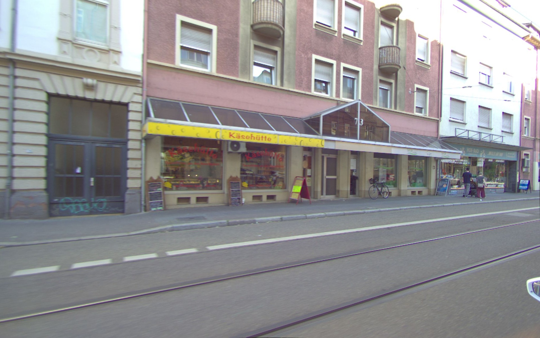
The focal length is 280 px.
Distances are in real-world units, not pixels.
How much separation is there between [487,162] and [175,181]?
28856 millimetres

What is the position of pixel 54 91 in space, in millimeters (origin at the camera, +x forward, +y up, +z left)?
(8170, 2252, 6433)

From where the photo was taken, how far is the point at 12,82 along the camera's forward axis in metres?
7.71

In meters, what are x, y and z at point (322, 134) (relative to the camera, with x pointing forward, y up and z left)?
(11.65, 1.48, -2.12)

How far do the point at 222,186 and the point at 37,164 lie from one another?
5.78 m

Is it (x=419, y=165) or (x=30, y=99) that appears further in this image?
(x=419, y=165)

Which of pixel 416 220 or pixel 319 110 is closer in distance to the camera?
pixel 416 220

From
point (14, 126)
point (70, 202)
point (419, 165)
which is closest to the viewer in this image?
point (14, 126)

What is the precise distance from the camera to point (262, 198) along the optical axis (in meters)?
12.1

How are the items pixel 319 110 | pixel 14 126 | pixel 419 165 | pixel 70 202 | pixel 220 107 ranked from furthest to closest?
1. pixel 419 165
2. pixel 319 110
3. pixel 220 107
4. pixel 70 202
5. pixel 14 126

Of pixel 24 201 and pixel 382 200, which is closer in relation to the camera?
pixel 24 201

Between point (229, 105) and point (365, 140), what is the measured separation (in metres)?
6.42

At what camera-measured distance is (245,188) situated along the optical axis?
1175cm

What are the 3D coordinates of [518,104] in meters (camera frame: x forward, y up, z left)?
(25.08, 5.76, -22.29)

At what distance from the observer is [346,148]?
40.6 ft

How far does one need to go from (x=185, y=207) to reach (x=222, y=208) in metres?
1.51

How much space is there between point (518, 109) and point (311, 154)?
2371 centimetres

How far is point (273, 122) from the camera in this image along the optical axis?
11.3 meters

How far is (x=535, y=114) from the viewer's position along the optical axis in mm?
27294

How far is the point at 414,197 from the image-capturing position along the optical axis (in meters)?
15.0

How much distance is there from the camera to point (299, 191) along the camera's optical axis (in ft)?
41.6

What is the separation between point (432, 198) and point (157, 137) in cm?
1371

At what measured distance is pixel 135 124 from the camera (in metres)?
9.27
